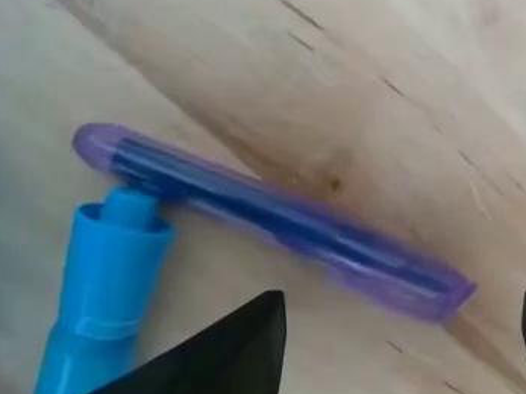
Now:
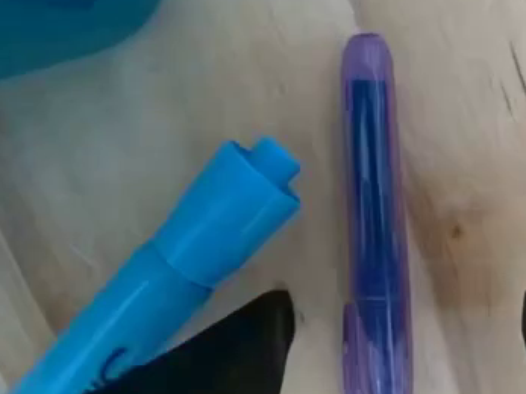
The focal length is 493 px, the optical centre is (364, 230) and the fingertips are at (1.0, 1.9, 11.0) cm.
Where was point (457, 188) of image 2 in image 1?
[311, 147]
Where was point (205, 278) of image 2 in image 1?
[118, 331]
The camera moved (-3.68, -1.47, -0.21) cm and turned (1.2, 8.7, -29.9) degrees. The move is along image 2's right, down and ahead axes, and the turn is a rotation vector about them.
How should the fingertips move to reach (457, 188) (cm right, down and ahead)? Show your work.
Match in image 1: (311, 147)
Lens distortion: small
With the camera's turn undone = (311, 147) rotated by (-1.2, -8.7, 29.9) degrees = (285, 121)
Shift in x = 285 - 457 = -172 px
Pixels from centre = 285 - 364 = -79 px
Depth = (focal length * move right - pixels from centre * move ahead) / shift = (493 * (-3.68) - (-79) * (-0.21)) / (-172) = (-1814.24 - 16.59) / (-172) = -1830.83 / (-172) = 10.6 cm
Right of the camera = (x - centre x) * depth / focal length = (457 - 364) * 10.6 / 493 = 2.0 cm
Down from the camera = (y - centre y) * depth / focal length = (188 - 230) * 10.6 / 493 = -0.9 cm
Offset = (right, down, depth) - fingertips = (2.0, -0.9, 10.6) - (1.0, 1.9, 11.0) = (1.0, -2.8, -0.4) cm
Between the fingers? no
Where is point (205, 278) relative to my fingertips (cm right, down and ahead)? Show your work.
Match in image 1: (118, 331)
Lens distortion: small
With the camera's turn undone = (118, 331) rotated by (-1.2, -8.7, 29.9) degrees = (-5, 181)
Shift in x = -5 - 205 = -210 px
Pixels from centre = -5 - 364 = -369 px
Depth = (focal length * move right - pixels from centre * move ahead) / shift = (493 * (-3.68) - (-369) * (-0.21)) / (-210) = (-1814.24 - 77.49) / (-210) = -1891.73 / (-210) = 9.0 cm
Right of the camera = (x - centre x) * depth / focal length = (205 - 364) * 9.0 / 493 = -2.9 cm
Down from the camera = (y - centre y) * depth / focal length = (278 - 230) * 9.0 / 493 = 0.9 cm
Offset = (right, down, depth) - fingertips = (-2.9, 0.9, 9.0) - (1.0, 1.9, 11.0) = (-3.9, -1.0, -2.0) cm
Between the fingers? maybe
